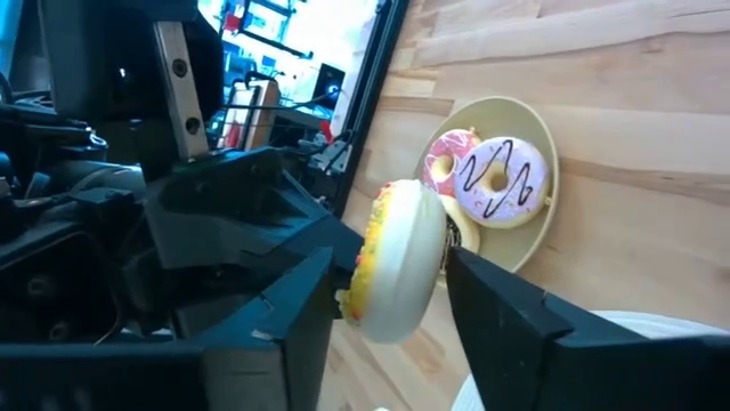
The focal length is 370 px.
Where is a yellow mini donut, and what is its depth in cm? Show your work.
Location: (383, 301)
Endpoints: (367, 337), (426, 189)
Span in pixels = sqrt((426 - 367)^2 + (337 - 189)^2) = 159 px
Actual span ≈ 4.3 cm
Depth = focal length * actual span / span in pixels = 370 * 4.3 / 159 = 10.0 cm
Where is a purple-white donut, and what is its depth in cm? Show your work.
Location: (503, 172)
Endpoints: (469, 215), (536, 148)
Span in pixels = sqrt((536 - 469)^2 + (215 - 148)^2) = 95 px
Actual span ≈ 8.0 cm
Depth = focal length * actual span / span in pixels = 370 * 8.0 / 95 = 31.2 cm
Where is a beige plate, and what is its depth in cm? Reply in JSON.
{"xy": [500, 115], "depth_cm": 36.3}
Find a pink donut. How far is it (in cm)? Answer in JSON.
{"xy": [457, 140], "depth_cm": 39.2}
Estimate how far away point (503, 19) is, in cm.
41.4
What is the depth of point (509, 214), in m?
0.318
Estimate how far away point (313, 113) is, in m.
1.762
